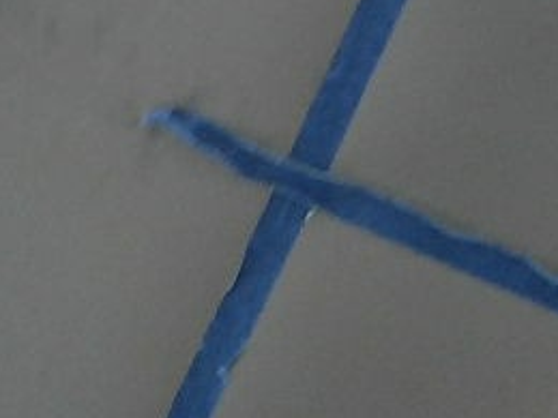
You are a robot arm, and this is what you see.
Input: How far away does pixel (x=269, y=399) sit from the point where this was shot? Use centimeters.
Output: It's 24 cm away.
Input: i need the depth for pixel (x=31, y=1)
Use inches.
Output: About 8 in from the camera.
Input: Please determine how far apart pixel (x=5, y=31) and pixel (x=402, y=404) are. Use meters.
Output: Looks like 0.13 m.
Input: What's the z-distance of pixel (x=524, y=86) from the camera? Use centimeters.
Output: Somewhere near 23 cm.
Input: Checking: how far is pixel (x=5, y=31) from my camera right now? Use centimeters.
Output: The camera is 22 cm from pixel (x=5, y=31).
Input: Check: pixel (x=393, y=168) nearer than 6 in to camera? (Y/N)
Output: N
